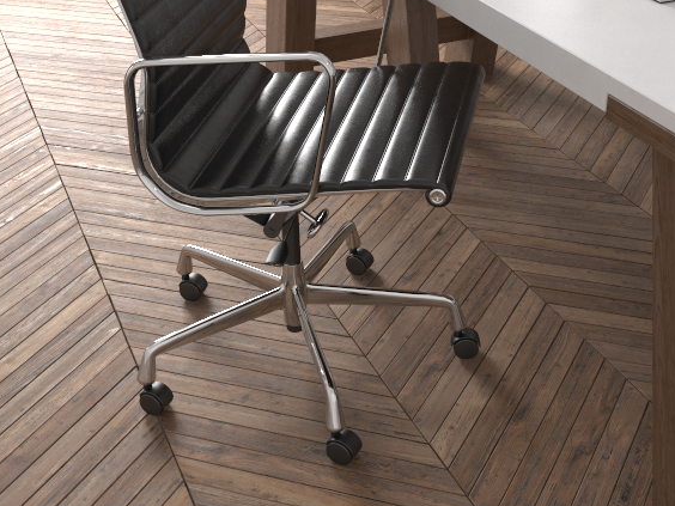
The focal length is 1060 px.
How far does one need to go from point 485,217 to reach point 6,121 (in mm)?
1547

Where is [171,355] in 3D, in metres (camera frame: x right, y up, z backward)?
(-0.35, -0.21, -2.21)

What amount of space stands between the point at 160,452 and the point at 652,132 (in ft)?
3.47

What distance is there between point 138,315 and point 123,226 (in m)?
0.41

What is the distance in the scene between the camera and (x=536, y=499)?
1.83 meters

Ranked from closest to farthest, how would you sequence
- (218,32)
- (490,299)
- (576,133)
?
1. (218,32)
2. (490,299)
3. (576,133)

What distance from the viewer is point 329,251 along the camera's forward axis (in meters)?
2.27

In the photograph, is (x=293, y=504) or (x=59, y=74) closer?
(x=293, y=504)

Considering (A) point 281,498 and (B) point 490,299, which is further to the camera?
(B) point 490,299

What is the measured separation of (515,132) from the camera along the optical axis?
3.09 m

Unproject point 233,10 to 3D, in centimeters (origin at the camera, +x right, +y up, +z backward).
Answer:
(-20, 47, -203)

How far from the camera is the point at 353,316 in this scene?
91.1 inches

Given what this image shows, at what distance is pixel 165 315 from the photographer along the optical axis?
7.66 ft

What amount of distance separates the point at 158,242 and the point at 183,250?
0.31m

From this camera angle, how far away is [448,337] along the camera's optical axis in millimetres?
2239

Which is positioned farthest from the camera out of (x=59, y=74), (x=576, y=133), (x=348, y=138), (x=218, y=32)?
(x=59, y=74)

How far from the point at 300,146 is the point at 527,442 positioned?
68 cm

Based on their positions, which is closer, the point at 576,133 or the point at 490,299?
the point at 490,299

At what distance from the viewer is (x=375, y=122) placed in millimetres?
1876

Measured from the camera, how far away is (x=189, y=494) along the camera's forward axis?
1880 mm

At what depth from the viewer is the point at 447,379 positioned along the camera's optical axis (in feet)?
6.95

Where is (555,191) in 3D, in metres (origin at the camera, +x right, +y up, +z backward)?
(0.57, 0.16, -2.78)

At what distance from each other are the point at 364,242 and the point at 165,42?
99cm
